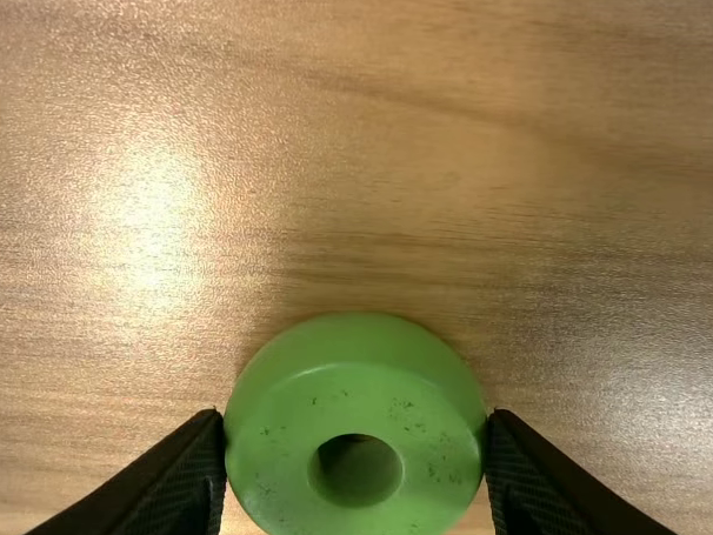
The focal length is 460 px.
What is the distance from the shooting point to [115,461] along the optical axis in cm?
11.0

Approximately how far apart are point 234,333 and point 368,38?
6.4 cm

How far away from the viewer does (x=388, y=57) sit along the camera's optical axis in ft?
0.260

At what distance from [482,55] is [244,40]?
0.137ft

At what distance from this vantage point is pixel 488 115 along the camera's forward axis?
83mm

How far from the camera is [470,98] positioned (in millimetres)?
82

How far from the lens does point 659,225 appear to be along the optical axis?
0.292 feet

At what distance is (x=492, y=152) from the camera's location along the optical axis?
85 mm

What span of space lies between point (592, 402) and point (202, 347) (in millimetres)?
88

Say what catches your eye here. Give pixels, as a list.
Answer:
- light green ring (399, 396)

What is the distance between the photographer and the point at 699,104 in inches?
3.21

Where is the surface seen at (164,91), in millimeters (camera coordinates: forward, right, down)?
(82, -35, -32)

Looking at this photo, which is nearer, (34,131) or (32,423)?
(34,131)

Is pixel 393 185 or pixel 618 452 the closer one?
pixel 393 185

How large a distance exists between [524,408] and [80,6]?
0.118 m

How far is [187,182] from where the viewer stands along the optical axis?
3.43 inches

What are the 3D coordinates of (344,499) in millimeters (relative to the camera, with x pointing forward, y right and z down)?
(91, -2, 47)
